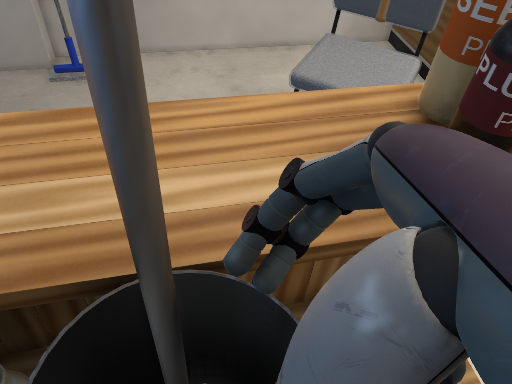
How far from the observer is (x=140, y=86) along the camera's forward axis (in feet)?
0.340

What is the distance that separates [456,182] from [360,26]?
2980 mm

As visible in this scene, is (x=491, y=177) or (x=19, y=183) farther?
(x=19, y=183)

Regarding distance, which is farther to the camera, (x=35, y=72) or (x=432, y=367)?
(x=35, y=72)

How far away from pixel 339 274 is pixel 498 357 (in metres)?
0.035

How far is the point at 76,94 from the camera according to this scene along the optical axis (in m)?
2.217

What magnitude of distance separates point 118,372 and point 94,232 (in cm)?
12.9

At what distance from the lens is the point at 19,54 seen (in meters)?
2.288

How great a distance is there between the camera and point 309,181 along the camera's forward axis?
6.41 inches

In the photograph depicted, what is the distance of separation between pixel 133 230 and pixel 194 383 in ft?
1.286

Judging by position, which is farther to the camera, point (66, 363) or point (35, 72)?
point (35, 72)

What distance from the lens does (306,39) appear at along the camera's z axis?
275.4 cm

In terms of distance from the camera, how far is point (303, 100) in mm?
542

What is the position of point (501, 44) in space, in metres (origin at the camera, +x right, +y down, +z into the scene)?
(0.215, -0.129, 0.363)

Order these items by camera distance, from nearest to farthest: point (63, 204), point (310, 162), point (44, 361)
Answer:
point (310, 162) → point (44, 361) → point (63, 204)

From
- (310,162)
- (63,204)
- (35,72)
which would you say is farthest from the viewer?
(35,72)

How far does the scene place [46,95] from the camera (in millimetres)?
2194

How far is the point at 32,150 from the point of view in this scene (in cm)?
44.3

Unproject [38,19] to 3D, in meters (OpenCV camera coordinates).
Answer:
(-1.154, -0.916, 2.206)

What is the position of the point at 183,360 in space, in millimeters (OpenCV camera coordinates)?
(-39, 91, 225)

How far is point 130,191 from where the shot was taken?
12.4 cm

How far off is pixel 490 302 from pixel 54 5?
2689mm

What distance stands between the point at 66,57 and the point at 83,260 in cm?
249.2
